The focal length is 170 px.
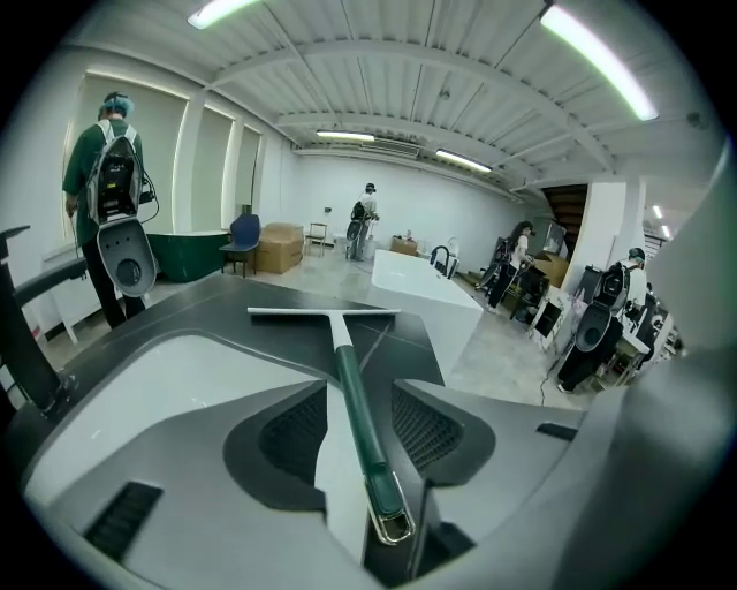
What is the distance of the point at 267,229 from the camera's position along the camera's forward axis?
2.479 metres

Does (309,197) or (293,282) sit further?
(309,197)

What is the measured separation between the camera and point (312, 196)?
443.2 centimetres

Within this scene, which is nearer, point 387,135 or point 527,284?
point 527,284

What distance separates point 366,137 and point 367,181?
139.3 centimetres

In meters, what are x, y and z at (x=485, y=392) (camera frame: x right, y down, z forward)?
(0.929, 0.769, 1.104)

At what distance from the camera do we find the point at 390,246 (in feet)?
14.102

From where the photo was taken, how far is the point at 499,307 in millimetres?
2962

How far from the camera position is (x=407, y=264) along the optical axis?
5.964ft

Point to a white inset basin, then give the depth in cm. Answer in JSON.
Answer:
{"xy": [420, 284], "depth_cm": 125.8}

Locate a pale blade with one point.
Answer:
(350, 403)

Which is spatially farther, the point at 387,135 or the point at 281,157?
the point at 281,157

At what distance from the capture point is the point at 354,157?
12.796ft

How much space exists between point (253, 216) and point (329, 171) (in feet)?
10.446

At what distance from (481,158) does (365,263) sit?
3.483 m

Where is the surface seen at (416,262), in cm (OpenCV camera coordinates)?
(59.4, -38.8, 202.8)

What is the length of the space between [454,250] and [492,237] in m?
1.280

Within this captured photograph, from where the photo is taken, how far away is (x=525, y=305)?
2.440 meters

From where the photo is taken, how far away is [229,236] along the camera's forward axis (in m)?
2.263
